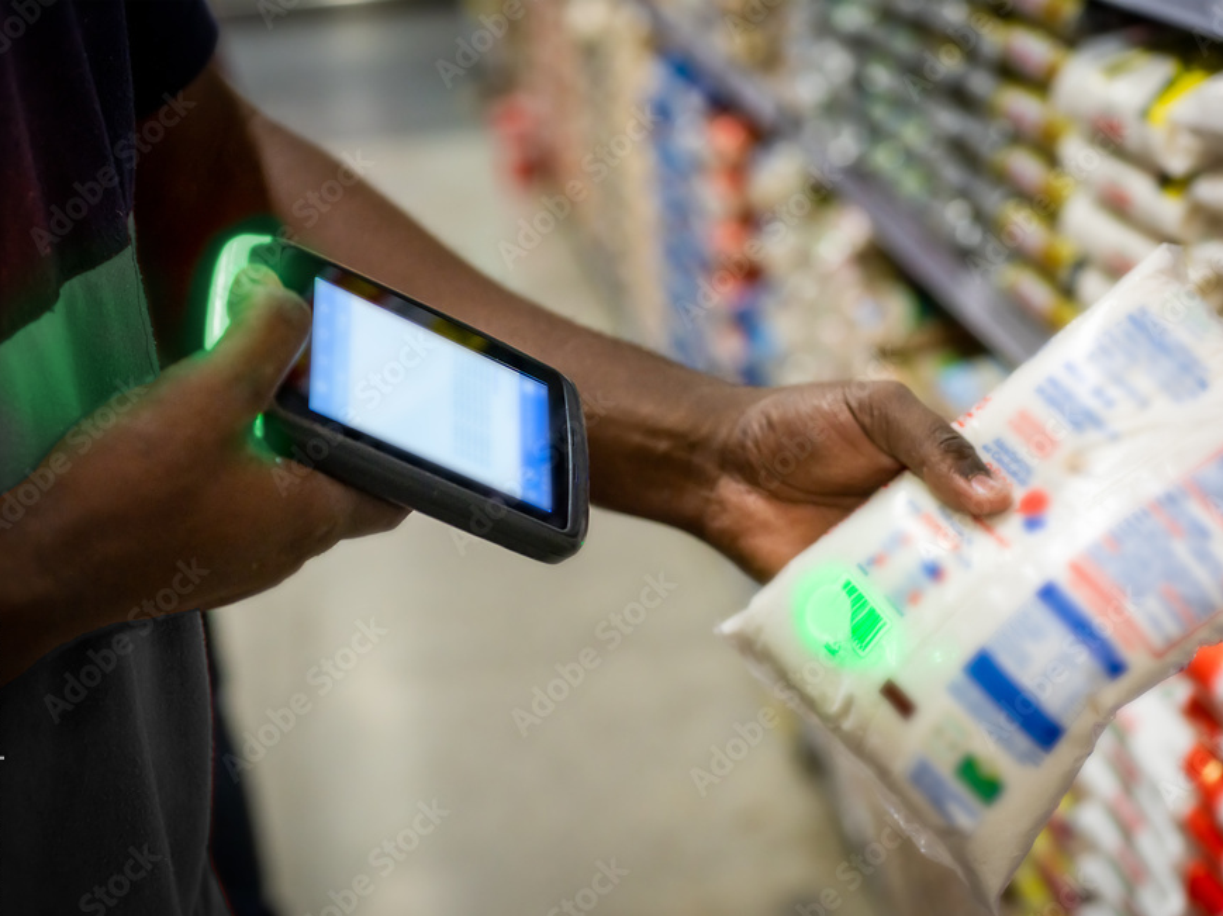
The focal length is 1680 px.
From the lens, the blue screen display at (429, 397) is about 58 centimetres away.
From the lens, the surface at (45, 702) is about 53 centimetres away.
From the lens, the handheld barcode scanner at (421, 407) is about 58 centimetres away.
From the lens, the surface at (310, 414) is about 53 centimetres away.
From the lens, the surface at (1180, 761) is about 78 centimetres away.
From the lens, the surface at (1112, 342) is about 61 centimetres away.
